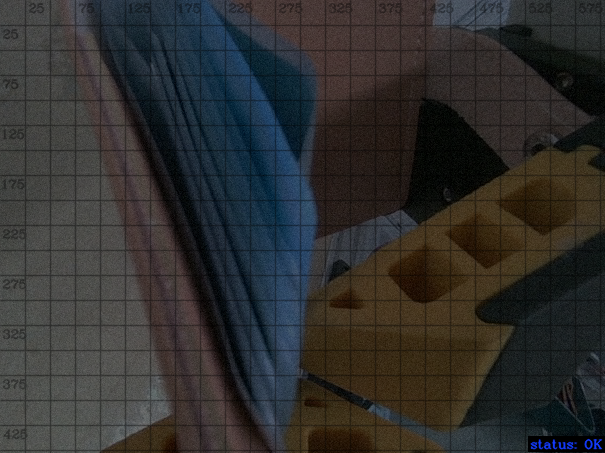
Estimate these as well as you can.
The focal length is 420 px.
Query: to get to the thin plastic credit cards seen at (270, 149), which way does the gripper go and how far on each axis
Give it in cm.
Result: 0.1 to the right; 6.0 up; 1.4 back
